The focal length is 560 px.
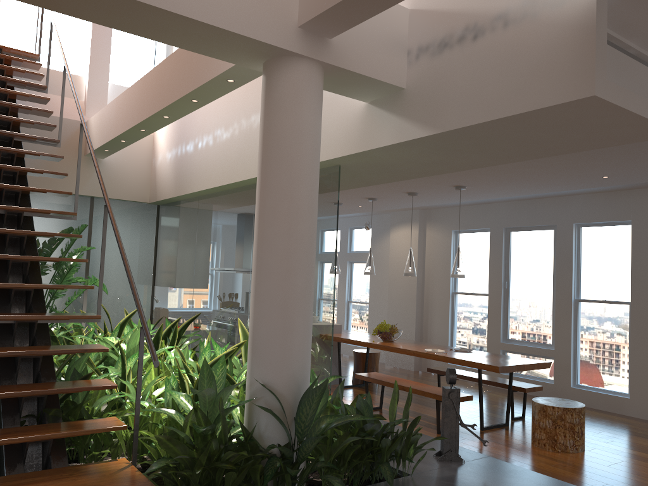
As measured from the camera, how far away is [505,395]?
756 centimetres

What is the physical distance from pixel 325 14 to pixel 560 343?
6.17 metres

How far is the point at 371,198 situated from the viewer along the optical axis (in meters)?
7.21

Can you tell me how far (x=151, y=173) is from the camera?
669 cm

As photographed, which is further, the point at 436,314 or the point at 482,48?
the point at 436,314

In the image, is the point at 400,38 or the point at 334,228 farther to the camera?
the point at 334,228

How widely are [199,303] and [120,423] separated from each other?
2.88 meters

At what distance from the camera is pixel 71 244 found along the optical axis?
511 cm

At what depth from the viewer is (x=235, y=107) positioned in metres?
5.02

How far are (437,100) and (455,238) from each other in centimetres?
627

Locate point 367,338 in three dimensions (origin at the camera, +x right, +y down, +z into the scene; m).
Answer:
(0.58, 1.26, 7.42)

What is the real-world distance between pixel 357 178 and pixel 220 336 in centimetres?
202

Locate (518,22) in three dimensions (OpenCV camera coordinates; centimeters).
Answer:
(92, -104, 266)

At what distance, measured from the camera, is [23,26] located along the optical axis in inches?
283

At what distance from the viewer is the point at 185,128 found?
594cm

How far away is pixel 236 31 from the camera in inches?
102

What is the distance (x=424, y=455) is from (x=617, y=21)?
2.45 meters

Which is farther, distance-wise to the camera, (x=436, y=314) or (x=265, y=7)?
(x=436, y=314)

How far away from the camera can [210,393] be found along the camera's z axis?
8.75ft

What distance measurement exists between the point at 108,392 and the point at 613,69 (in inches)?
136

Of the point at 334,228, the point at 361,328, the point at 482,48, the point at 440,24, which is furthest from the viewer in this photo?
the point at 361,328

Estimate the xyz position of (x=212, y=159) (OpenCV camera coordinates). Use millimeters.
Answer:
(-1052, -788, 5317)

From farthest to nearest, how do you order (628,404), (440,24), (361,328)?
1. (361,328)
2. (628,404)
3. (440,24)
